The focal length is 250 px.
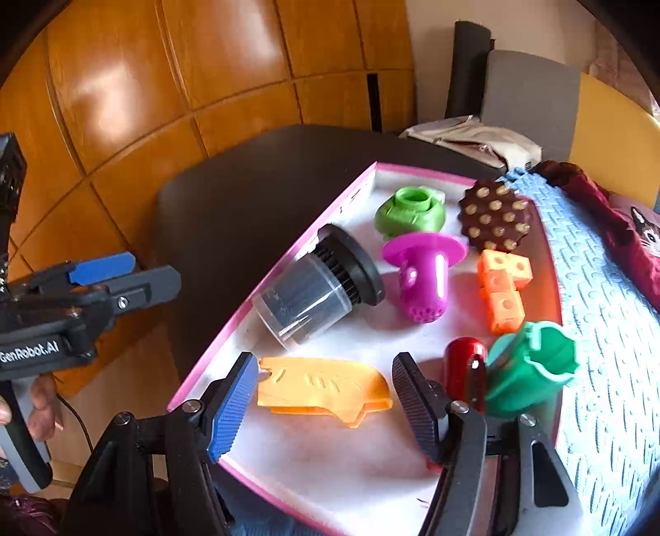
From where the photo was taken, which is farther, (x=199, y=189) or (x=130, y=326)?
(x=130, y=326)

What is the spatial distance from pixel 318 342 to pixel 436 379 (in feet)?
0.25

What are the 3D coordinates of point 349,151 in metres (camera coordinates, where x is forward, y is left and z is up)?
(0.432, -0.048, 0.259)

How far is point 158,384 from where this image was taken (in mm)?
848

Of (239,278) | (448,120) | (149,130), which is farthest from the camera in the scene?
(448,120)

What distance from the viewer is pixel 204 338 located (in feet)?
0.64

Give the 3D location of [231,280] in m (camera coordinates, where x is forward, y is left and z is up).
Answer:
(0.240, 0.092, 0.007)

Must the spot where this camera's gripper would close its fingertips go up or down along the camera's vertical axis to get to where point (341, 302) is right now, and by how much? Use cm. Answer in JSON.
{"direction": "up", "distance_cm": 2.9}

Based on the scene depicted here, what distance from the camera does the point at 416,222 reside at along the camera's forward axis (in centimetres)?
17.0

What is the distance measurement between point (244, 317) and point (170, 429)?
0.09 meters

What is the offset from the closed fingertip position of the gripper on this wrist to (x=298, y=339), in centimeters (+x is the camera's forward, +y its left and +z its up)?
(0.8, 1.6, 0.8)

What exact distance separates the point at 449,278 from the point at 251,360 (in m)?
0.15

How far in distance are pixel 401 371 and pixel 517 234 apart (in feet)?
0.48

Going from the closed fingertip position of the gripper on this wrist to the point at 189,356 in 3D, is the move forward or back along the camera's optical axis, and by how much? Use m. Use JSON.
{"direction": "forward", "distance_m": 0.055}

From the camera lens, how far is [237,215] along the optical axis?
336 mm

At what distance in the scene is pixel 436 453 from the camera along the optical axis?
0.204 ft

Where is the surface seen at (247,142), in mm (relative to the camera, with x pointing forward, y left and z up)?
(687, 245, 466)

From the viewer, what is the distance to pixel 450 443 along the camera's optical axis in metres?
0.06

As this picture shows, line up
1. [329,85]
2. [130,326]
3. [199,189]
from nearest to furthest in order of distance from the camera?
[199,189] → [329,85] → [130,326]

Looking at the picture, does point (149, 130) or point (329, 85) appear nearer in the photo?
point (149, 130)

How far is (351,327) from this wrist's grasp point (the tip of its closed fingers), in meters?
0.04

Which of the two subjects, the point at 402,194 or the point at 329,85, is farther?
the point at 329,85

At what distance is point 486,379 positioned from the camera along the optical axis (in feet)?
0.34

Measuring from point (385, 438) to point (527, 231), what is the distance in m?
0.18

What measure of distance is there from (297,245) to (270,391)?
10.5 cm

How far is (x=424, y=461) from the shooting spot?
100 mm

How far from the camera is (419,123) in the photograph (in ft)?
3.76
